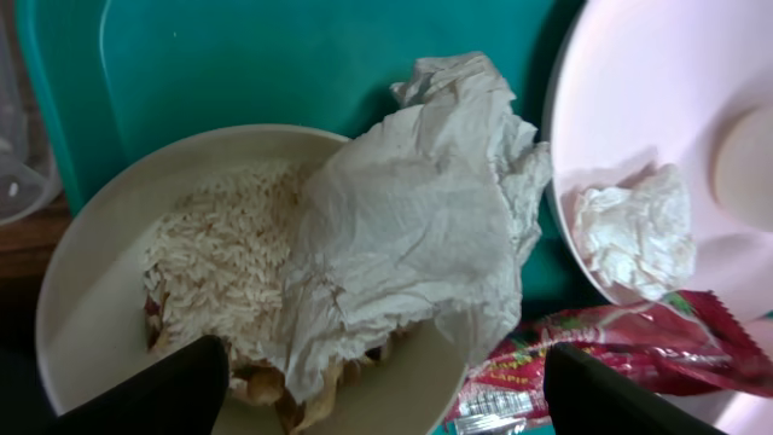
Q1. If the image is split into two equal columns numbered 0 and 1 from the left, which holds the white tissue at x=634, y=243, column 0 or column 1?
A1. column 1

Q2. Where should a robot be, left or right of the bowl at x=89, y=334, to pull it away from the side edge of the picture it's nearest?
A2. right

